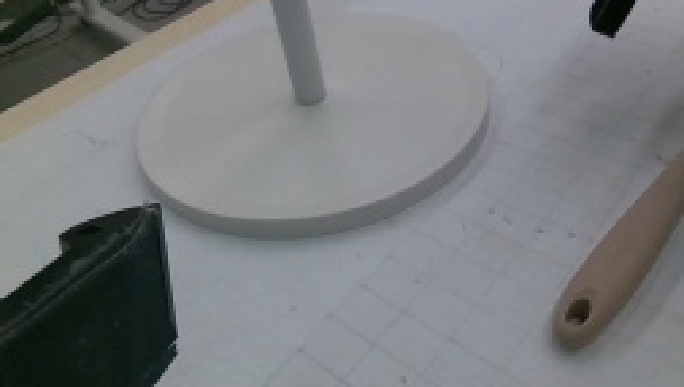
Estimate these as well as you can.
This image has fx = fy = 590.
[request] How much more depth does the spot at pixel [90, 50] have than the spot at pixel [114, 374]? Roughly is fine. Tell me briefly.
[reply] Estimated 184cm.
[request] How much more depth does the spot at pixel [550, 58] have than the spot at pixel [190, 266]? Roughly is fine. Tell me briefly.
[reply] Estimated 9cm.
[request] How much more depth does the spot at pixel [90, 109] have than the spot at pixel [558, 331]? Roughly is fine. Tell me briefly.
[reply] Estimated 19cm.
[request] depth from camera for the spot at pixel [636, 96]
Roughly is fine. Answer in a sentence.
[reply] That's 33cm.
